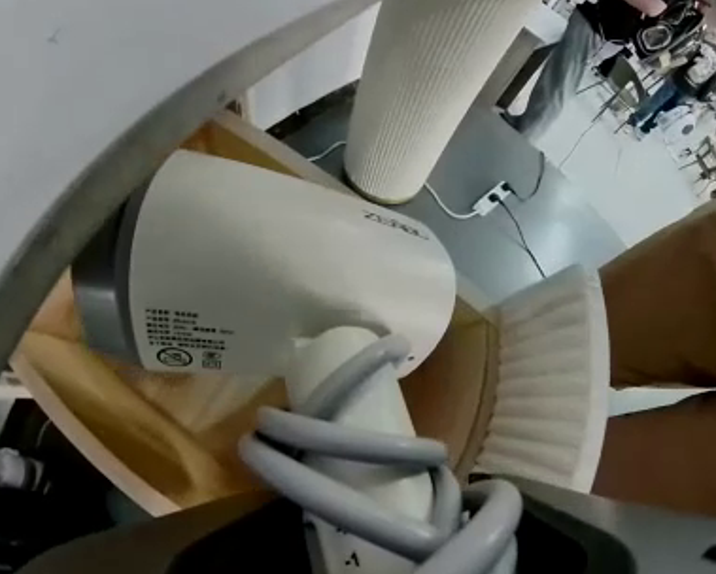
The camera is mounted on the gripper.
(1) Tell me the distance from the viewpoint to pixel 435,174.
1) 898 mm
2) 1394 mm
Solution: 1
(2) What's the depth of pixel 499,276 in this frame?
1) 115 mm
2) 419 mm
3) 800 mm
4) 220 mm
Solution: 3
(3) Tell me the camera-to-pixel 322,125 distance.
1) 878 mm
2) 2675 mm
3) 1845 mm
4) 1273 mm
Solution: 1
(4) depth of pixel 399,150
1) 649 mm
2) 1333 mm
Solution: 1
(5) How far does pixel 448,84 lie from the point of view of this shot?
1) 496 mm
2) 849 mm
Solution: 1
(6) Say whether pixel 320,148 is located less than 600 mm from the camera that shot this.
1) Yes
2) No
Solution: 2
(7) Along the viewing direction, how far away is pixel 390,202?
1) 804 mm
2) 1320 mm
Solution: 1
